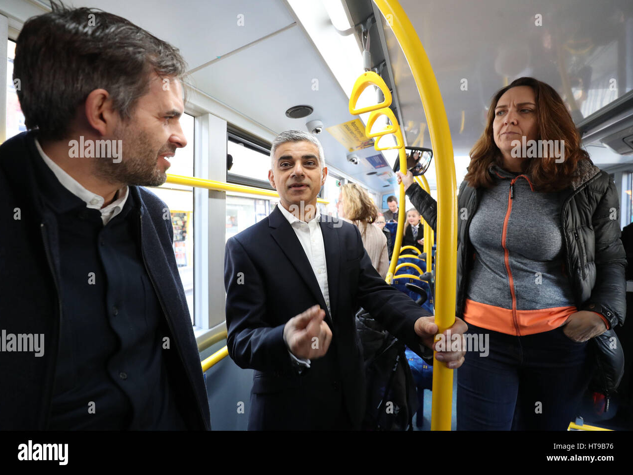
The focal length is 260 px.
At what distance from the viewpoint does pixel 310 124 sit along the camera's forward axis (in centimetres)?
220

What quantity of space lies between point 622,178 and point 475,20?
584cm

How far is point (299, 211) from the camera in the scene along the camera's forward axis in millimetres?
1090

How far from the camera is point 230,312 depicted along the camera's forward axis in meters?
0.91

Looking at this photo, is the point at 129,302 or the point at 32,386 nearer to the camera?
the point at 32,386

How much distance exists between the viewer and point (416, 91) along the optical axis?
79.3 inches

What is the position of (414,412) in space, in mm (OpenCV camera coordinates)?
(547, 971, 1447)

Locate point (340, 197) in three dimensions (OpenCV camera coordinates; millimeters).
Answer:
(230, -372, 2446)

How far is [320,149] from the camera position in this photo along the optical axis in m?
1.18

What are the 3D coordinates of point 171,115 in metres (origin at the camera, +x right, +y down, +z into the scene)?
(-0.43, -0.36, 0.76)

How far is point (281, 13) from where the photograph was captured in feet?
3.67

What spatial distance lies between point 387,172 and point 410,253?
69.9 inches

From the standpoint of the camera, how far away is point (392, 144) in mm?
3473

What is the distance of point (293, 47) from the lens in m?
1.32

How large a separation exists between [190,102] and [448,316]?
6.29 feet

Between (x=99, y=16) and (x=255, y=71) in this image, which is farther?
(x=255, y=71)

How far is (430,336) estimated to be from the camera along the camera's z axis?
79 centimetres

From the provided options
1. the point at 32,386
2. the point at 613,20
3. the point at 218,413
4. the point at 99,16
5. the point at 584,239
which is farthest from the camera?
the point at 218,413

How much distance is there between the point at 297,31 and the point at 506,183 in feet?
3.82

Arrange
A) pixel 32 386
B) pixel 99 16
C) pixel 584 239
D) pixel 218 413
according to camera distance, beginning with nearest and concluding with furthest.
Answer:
pixel 32 386, pixel 99 16, pixel 584 239, pixel 218 413

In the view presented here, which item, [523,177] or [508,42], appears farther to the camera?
[508,42]

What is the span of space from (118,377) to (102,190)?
523 millimetres

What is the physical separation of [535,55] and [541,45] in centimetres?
12
